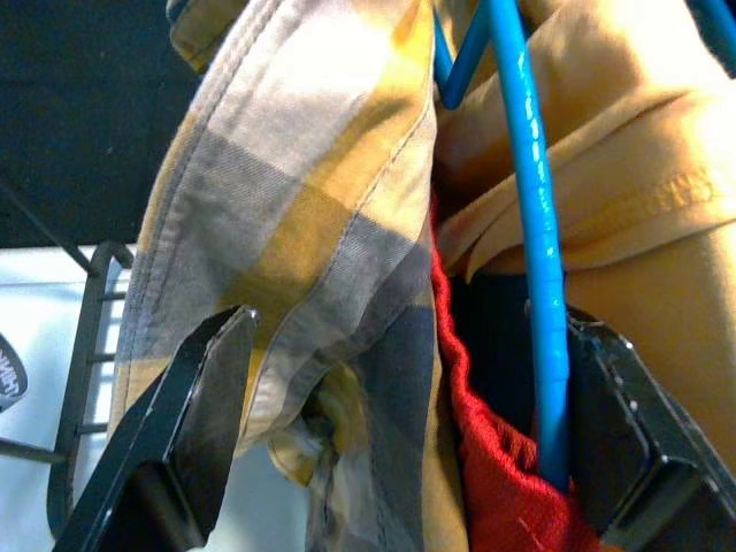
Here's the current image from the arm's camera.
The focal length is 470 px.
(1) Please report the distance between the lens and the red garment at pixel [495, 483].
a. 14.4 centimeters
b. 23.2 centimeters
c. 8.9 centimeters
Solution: c
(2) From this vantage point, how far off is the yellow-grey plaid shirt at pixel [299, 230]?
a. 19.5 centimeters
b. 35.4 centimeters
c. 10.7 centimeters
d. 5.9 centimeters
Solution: c
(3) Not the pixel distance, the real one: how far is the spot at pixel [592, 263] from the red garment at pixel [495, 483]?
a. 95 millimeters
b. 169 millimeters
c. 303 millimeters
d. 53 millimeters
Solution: d
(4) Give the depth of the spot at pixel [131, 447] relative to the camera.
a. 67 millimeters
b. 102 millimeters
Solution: a
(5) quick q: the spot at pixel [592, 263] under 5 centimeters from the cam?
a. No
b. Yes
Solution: a
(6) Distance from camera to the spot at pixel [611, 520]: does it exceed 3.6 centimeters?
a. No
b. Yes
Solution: b
